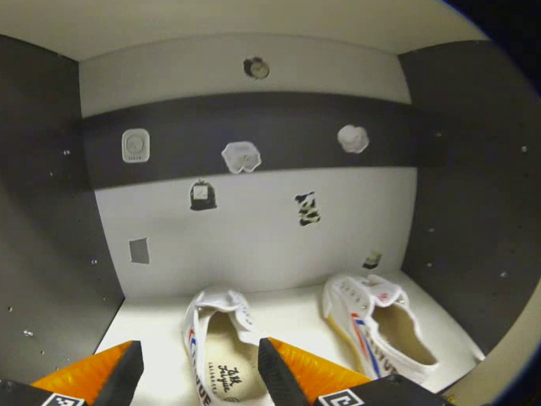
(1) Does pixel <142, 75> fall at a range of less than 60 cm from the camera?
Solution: Yes.
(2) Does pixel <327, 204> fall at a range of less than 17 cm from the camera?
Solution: No.
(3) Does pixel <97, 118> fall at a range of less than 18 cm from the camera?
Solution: No.
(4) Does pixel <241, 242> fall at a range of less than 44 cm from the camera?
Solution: Yes.
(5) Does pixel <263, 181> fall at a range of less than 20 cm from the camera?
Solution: No.
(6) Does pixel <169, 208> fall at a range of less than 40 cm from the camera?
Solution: Yes.
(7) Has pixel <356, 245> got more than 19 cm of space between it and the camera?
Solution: Yes.
